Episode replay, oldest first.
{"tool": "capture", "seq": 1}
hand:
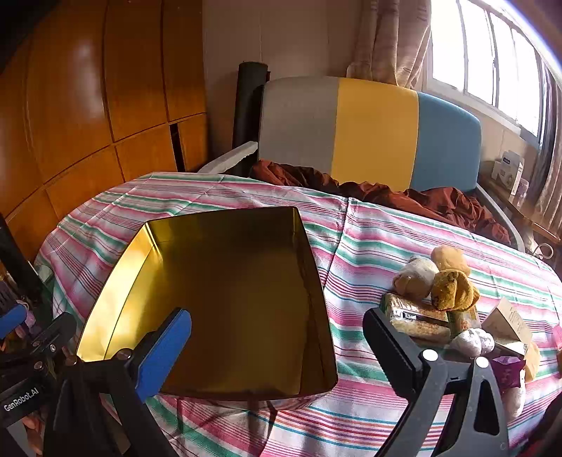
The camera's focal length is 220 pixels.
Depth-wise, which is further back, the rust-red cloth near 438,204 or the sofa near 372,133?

the sofa

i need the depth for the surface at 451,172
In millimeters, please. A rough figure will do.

700 mm

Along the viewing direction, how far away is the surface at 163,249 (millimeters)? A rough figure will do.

354 mm

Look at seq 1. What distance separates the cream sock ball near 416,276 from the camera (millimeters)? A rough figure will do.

233 mm

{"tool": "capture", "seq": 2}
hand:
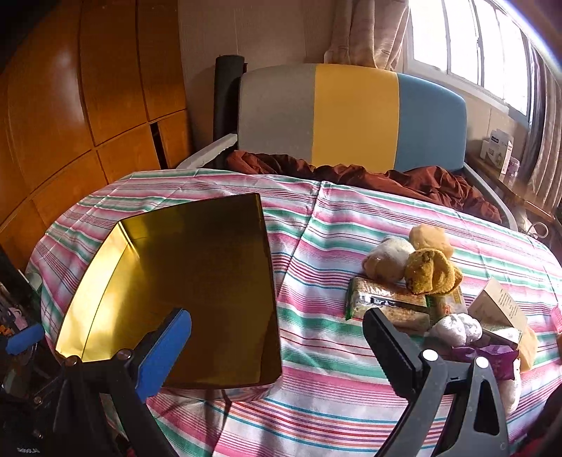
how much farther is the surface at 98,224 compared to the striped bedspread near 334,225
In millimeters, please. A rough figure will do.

72 mm

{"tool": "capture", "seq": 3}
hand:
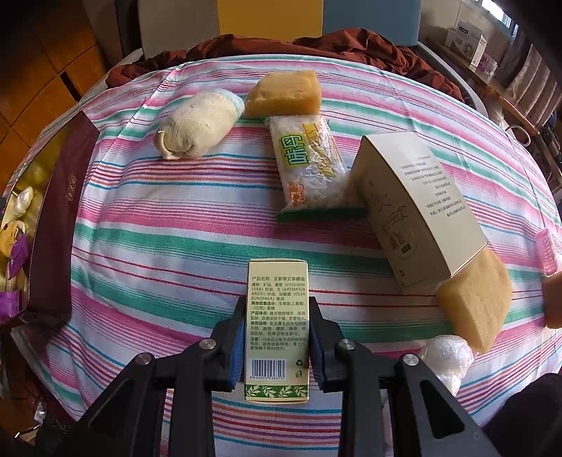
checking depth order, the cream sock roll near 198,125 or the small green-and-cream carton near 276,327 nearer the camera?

the small green-and-cream carton

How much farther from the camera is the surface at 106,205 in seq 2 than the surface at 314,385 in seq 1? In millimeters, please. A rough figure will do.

322 mm

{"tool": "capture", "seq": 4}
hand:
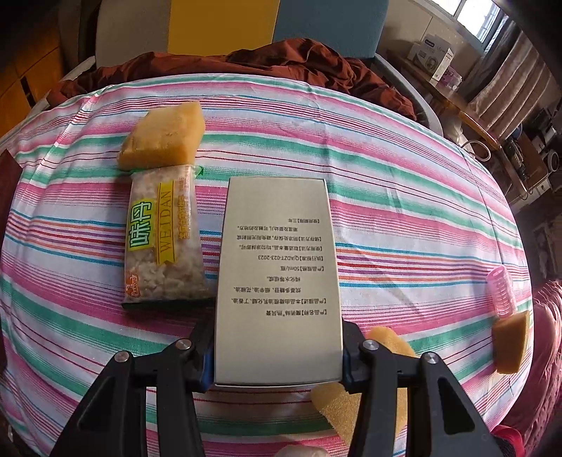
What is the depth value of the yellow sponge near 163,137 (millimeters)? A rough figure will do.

131 mm

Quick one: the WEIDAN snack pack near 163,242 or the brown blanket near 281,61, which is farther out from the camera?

the brown blanket

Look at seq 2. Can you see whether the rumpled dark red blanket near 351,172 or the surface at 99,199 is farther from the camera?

the surface at 99,199

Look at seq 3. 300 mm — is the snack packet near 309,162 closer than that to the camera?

yes

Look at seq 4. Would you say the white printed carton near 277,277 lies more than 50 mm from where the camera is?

yes

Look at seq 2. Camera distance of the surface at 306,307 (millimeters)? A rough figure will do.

242 mm

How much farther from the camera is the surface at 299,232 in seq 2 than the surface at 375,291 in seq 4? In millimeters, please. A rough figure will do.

184 mm

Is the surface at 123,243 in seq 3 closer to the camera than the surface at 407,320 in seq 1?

yes

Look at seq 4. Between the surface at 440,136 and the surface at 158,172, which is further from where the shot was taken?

the surface at 440,136

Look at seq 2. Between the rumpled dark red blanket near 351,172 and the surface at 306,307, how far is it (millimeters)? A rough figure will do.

345 mm

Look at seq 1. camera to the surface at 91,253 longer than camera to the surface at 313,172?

no

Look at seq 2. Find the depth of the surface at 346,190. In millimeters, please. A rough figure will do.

427 mm

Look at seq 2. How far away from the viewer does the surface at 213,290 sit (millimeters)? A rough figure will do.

263 mm

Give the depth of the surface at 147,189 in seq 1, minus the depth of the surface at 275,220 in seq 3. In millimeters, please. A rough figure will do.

444 mm

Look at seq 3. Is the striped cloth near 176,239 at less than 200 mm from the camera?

yes

